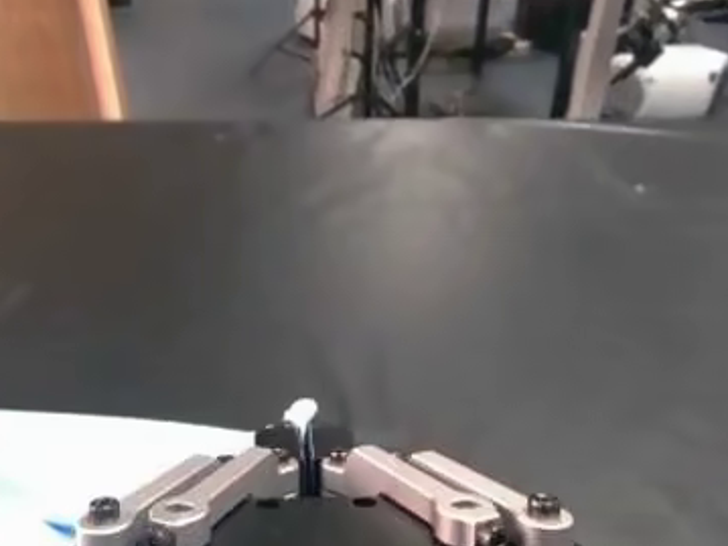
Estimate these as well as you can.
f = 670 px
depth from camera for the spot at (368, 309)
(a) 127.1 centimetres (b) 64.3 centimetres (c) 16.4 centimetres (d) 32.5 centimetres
d
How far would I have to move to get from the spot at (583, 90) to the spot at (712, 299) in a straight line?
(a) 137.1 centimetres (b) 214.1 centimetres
a
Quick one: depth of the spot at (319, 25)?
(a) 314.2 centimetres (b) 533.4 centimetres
a
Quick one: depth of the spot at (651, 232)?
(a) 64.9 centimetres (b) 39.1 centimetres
b
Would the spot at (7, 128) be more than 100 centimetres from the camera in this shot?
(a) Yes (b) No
b
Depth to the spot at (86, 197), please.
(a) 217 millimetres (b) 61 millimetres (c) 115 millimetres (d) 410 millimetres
d
